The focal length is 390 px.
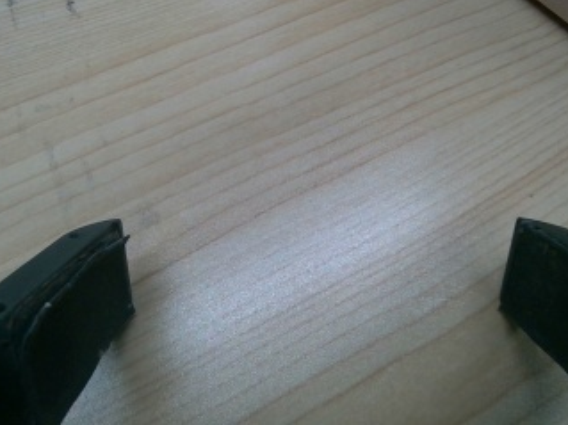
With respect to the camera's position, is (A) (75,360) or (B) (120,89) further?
(B) (120,89)

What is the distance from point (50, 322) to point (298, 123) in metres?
0.092

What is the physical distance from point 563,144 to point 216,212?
112 mm

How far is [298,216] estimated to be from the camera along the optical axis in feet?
0.375

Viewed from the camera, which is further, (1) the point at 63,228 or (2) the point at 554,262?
(1) the point at 63,228

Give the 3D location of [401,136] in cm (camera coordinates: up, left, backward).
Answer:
(2.5, -3.8, -12.6)

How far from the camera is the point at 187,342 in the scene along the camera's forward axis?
0.328 ft

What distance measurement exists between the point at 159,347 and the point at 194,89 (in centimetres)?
8.4

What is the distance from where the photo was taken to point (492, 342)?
10.1cm

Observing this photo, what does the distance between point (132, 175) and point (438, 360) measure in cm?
10.1

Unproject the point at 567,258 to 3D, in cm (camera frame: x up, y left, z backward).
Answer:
(-0.8, -5.2, -7.1)

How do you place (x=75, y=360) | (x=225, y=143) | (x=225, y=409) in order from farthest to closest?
(x=225, y=143) → (x=225, y=409) → (x=75, y=360)

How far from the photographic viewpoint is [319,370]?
98 millimetres

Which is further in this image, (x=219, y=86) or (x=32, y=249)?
(x=219, y=86)

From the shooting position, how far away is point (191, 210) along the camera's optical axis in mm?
114

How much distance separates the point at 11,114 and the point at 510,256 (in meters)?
0.153

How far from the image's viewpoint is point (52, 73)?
0.134m

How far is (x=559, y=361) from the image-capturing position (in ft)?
0.248

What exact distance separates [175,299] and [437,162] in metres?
0.089

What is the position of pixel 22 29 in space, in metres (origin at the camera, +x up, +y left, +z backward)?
(0.069, 0.099, -0.142)

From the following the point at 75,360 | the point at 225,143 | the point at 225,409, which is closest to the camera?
the point at 75,360

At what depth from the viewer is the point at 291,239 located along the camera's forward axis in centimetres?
11.1

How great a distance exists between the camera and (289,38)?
141 millimetres
